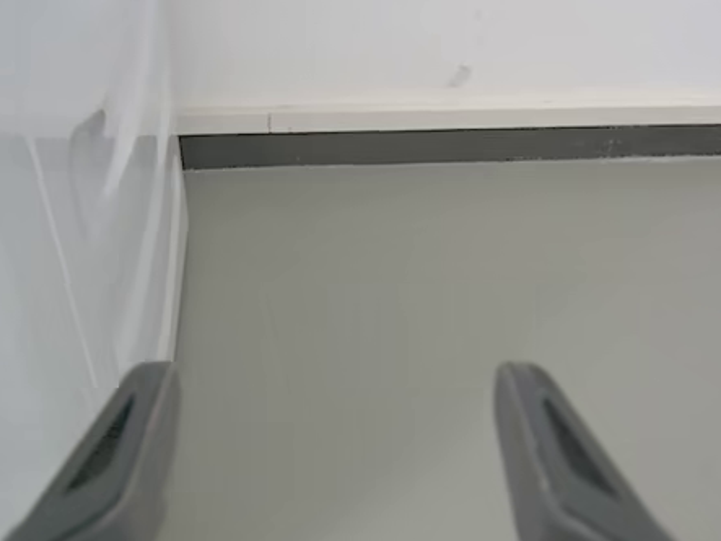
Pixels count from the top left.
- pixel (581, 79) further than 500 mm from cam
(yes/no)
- yes
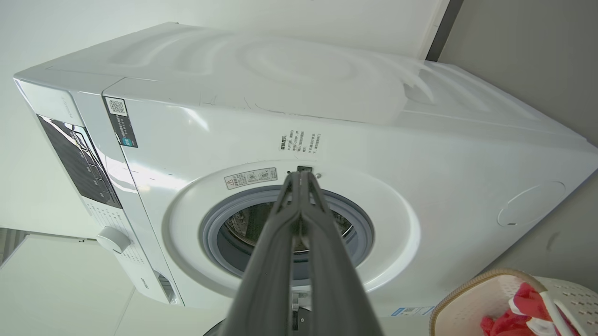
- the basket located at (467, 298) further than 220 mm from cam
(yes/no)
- yes
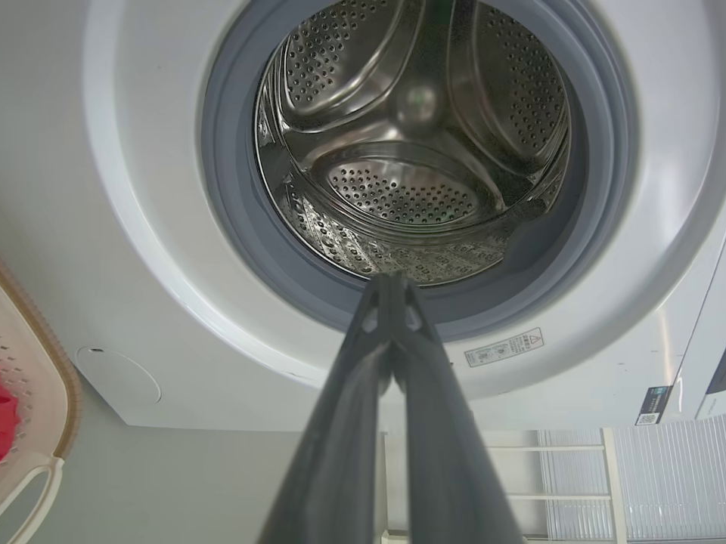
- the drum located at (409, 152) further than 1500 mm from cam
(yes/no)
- no
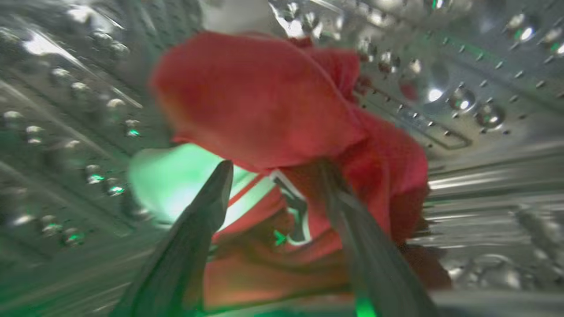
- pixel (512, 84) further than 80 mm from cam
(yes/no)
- yes
